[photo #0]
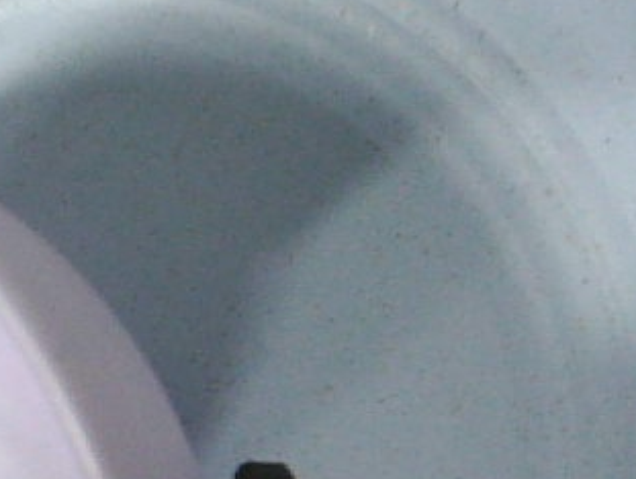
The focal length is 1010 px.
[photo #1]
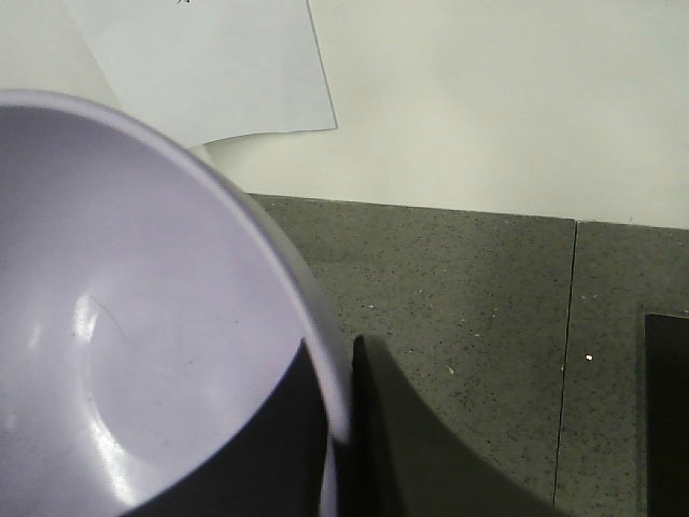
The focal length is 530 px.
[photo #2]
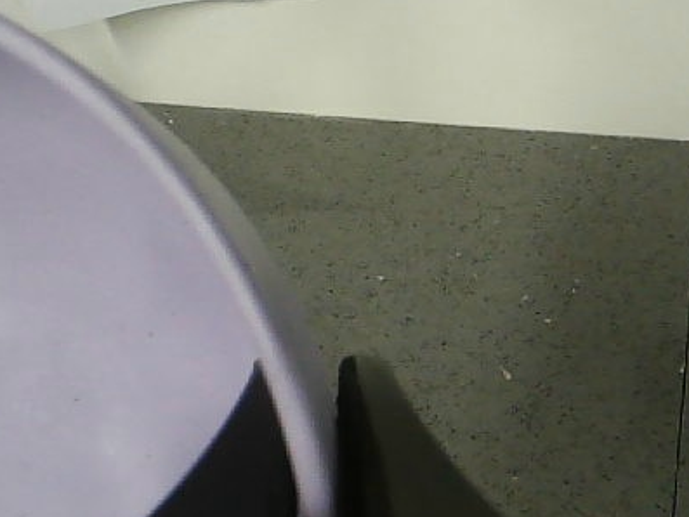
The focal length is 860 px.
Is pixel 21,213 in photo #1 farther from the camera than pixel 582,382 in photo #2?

no

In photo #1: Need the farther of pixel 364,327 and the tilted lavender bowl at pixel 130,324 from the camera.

pixel 364,327

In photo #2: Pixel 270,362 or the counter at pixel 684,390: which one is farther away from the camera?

counter at pixel 684,390

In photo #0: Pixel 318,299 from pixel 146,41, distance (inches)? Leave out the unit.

2.1

